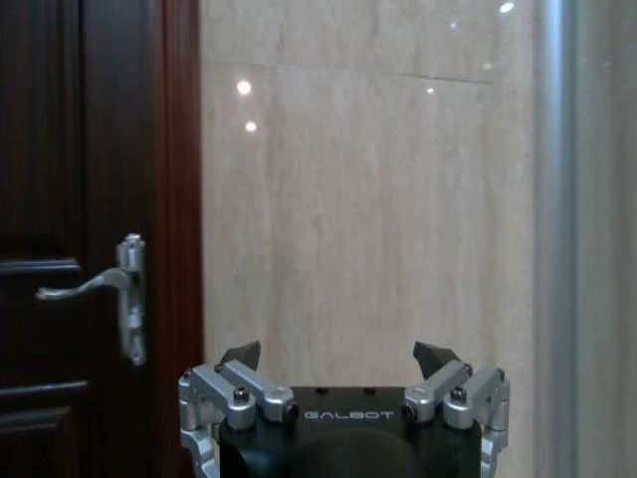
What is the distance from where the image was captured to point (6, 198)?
0.457 metres

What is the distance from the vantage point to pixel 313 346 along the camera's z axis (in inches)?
17.43

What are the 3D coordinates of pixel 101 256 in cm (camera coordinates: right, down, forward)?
(-33.0, 1.2, 47.9)

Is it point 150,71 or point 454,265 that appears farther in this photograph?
point 454,265

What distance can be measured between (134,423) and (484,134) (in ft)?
2.059

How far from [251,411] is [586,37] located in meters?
0.607

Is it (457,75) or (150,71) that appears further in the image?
(457,75)

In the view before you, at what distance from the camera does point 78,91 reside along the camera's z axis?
47.1 cm

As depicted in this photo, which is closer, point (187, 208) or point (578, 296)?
point (187, 208)

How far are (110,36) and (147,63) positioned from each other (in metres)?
0.142

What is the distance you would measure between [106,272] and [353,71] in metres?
0.399

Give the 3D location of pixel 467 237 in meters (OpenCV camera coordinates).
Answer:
(0.220, -0.009, 0.486)

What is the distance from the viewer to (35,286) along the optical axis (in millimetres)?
464

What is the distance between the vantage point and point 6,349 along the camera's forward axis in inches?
18.08

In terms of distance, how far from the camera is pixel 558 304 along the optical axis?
483 millimetres

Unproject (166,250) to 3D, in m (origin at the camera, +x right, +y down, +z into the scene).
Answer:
(-0.188, 0.005, 0.390)

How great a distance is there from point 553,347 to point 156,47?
63.7 centimetres

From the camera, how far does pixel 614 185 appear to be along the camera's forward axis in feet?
1.710

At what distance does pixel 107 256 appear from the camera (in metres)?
0.481

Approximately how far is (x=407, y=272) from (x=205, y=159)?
300 mm

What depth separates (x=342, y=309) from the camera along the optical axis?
1.477 ft
